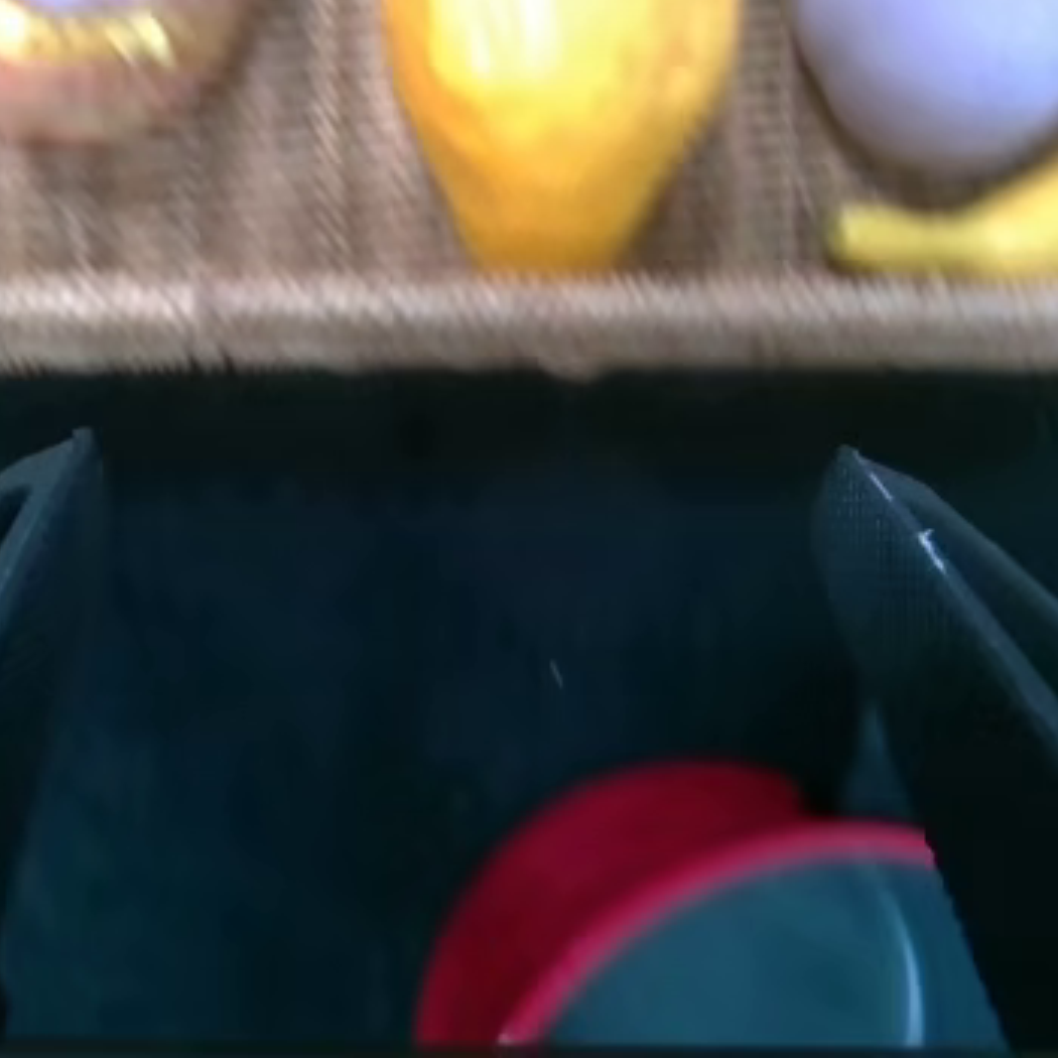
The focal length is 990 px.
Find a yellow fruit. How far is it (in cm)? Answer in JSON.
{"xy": [563, 64], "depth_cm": 16.6}
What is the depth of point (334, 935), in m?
0.236
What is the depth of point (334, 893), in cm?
23.6
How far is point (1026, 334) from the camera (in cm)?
19.3
